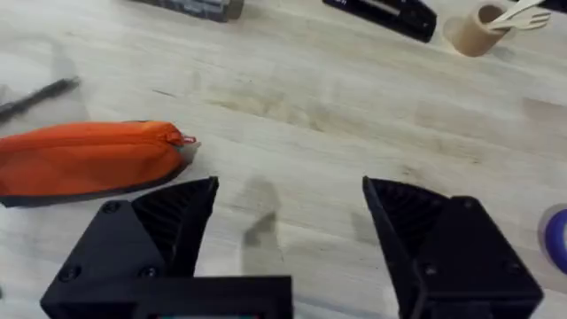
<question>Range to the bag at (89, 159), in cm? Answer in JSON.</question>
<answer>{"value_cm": 35.9}</answer>
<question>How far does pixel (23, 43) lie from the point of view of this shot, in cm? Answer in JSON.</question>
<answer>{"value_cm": 47.7}</answer>
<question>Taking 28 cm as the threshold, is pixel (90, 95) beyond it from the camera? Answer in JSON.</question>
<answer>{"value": true}</answer>
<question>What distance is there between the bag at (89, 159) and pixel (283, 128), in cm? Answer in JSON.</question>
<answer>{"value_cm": 24.0}</answer>
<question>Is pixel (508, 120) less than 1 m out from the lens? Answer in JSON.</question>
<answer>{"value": true}</answer>
